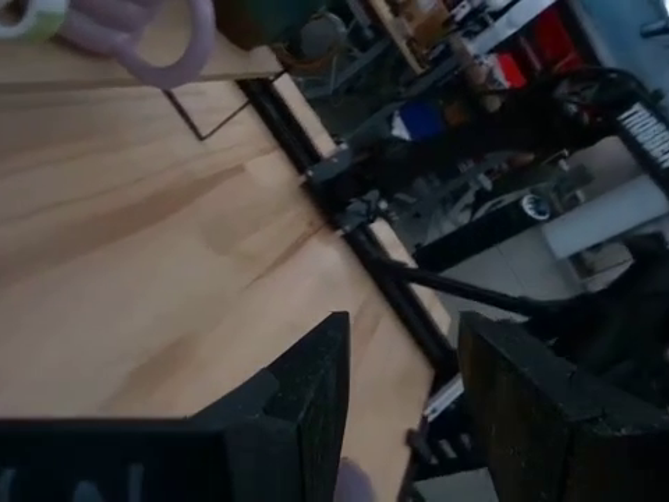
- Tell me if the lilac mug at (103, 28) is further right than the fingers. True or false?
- False
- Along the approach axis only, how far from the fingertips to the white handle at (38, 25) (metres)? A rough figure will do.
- Close to 0.13 m.
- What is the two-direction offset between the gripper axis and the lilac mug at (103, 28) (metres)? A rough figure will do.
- Go 0.18 m left and 0.10 m up.
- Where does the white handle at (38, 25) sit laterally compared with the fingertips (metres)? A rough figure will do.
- 0.16 m left, more or less.
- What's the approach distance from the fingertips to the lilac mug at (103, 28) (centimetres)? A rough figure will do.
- 23 cm ahead.
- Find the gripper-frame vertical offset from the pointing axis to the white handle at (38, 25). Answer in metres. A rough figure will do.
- It's 0.08 m up in the gripper's frame.
